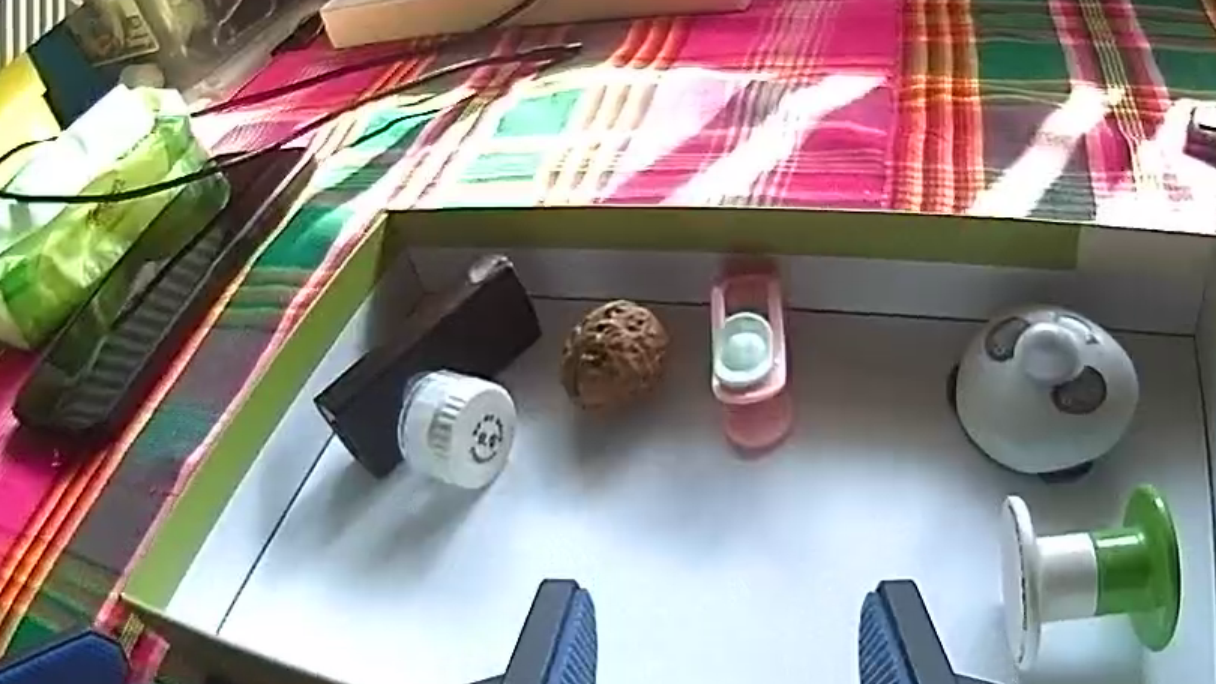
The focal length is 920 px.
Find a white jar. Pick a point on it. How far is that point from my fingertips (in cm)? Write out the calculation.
Where the fingertips would meet: pixel (726, 628), depth: about 12.9 cm
White jar: pixel (460, 431), depth: about 21.5 cm
Forward = object depth - fingertip depth = 21.5 - 12.9 = 8.6 cm
Right of the fingertips: about -6.3 cm
Down from the fingertips: about -2.3 cm
Straight-line distance = sqrt(forward^2 + right^2 + down^2) = sqrt(8.6^2 + (-6.3)^2 + (-2.3)^2) = 10.9 cm
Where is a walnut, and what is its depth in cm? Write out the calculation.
Position in the image: (617, 353)
Opposite edges: (599, 412), (628, 301)
Apparent size = sqrt((628 - 599)^2 + (412 - 301)^2) = 115 px
Real size: about 2.9 cm
Depth = focal length * real size / apparent size = 920 * 2.9 / 115 = 23.2 cm
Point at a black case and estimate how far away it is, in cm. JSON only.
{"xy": [442, 345], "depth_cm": 23.9}
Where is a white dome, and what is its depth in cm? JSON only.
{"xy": [1045, 390], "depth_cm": 19.9}
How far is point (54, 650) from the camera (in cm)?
13.7
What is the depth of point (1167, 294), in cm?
21.5
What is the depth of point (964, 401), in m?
0.214
